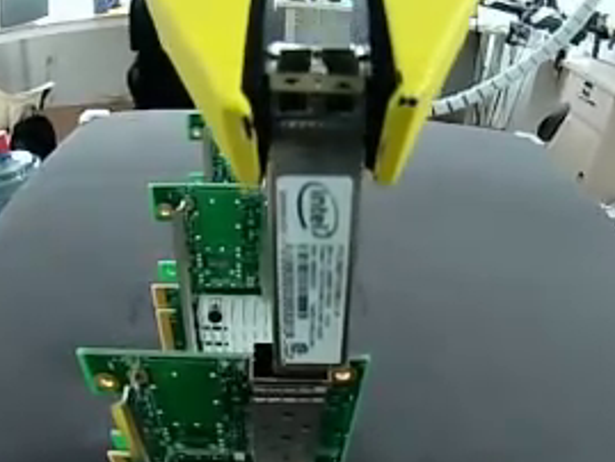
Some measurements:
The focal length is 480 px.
Where along the depth axis is the network card at (154, 399), counting from the camera?
A) 7.2 cm
B) 15.9 cm
C) 23.8 cm
D) 10.7 cm
D
depth of the network port at (259, 449)
A) 5.2 cm
B) 10.2 cm
B
Quick one: depth of the optical module at (314, 266)?
A) 8.3 cm
B) 2.6 cm
C) 4.6 cm
D) 14.9 cm
A
camera to the spot at pixel (472, 56) distance pls
A) 39.0 cm
B) 138.3 cm
C) 73.4 cm
D) 260.6 cm
D
How far from the camera would you say the spot at pixel (453, 129) is?
A) 118.6 cm
B) 69.7 cm
B
The spot at pixel (369, 218) is how far from the camera?
A) 44.5 cm
B) 21.4 cm
A
